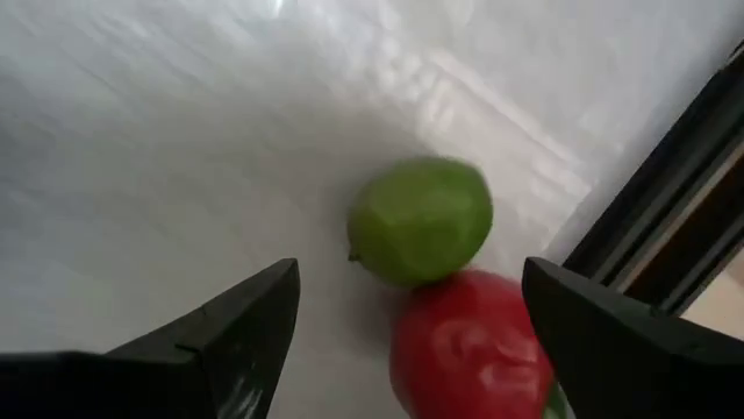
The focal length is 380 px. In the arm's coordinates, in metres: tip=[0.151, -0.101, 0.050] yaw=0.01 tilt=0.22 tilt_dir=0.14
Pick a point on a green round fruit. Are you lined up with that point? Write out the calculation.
Green round fruit: pixel (421, 221)
Spot straight below the gripper: (390, 245)
Gap right in the image ≈ 0.011 m
Gap up in the image ≈ 0.008 m
Image right, in the arm's axes = (cos(yaw), sin(yaw)) = (cos(0.01), sin(0.01)) = (1.000, 0.010)
Image up, in the arm's axes = (-sin(yaw), cos(yaw)) = (-0.010, 1.000)
Move = gap right × image right + gap up × image up = 0.011 × (1.000, 0.010) + 0.008 × (-0.010, 1.000) = (0.011, 0.008) m
Goal = tip + move = (0.151, -0.101) + (0.011, 0.008) = (0.162, -0.093) m
Distance to move = √(0.011² + 0.008²) = 0.014 m
Lined up (within 0.02 m)? 0.014 < 0.02, so yes
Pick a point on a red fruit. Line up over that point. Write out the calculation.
Red fruit: pixel (472, 348)
Spot straight below the gripper: (390, 245)
Gap right in the image ≈ 0.024 m
Gap up in the image ≈ -0.031 m
Image right, in the arm's axes = (cos(yaw), sin(yaw)) = (cos(0.01), sin(0.01)) = (1.000, 0.010)
Image up, in the arm's axes = (-sin(yaw), cos(yaw)) = (-0.010, 1.000)
Move = gap right × image right + gap up × image up = 0.024 × (1.000, 0.010) + (-0.031) × (-0.010, 1.000) = (0.024, -0.031) m
Goal = tip + move = (0.151, -0.101) + (0.024, -0.031) = (0.175, -0.132) m
Distance to move = √(0.024² + (-0.031)²) = 0.039 m
Lined up before the move (within 0.02 m)? 0.039 ≥ 0.02, so no
